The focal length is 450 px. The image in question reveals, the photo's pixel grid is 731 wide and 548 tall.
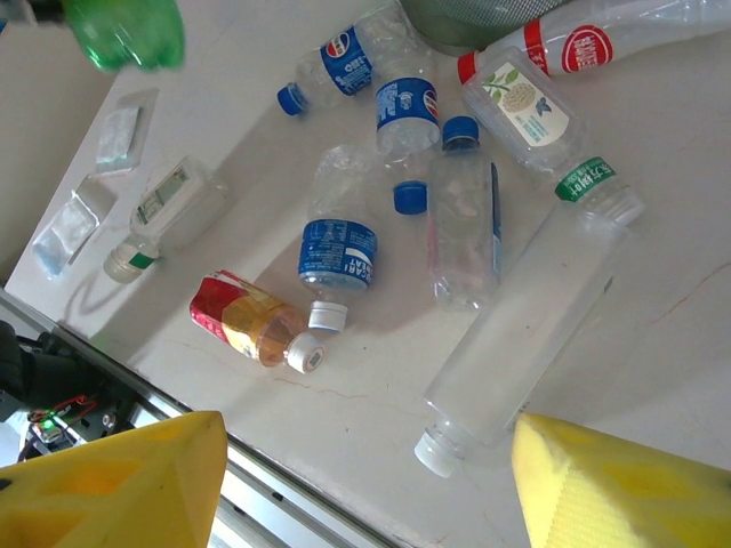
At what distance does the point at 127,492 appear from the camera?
2.42 inches

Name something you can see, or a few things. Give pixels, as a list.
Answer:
- clear plastic bottles (520, 331)

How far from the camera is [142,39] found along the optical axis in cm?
26.8

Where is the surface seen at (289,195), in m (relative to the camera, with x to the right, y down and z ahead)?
(-0.079, -0.084, 0.482)

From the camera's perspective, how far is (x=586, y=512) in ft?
0.213

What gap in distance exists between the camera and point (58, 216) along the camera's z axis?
0.646 m

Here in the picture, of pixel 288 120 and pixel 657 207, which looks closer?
pixel 657 207

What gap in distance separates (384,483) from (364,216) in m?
0.222

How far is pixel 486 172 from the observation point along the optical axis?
350 millimetres

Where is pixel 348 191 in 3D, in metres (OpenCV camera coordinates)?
(-0.013, -0.074, 0.401)

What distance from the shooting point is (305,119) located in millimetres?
507

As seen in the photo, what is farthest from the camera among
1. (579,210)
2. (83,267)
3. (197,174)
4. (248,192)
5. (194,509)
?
(83,267)

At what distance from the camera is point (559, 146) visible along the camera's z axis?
321 millimetres

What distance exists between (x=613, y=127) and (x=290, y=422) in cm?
37.0

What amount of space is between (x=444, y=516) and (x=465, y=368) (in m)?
0.119

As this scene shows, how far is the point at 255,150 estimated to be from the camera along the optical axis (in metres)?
0.525

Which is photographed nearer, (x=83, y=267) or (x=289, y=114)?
(x=289, y=114)

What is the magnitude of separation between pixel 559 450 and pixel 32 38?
0.860m
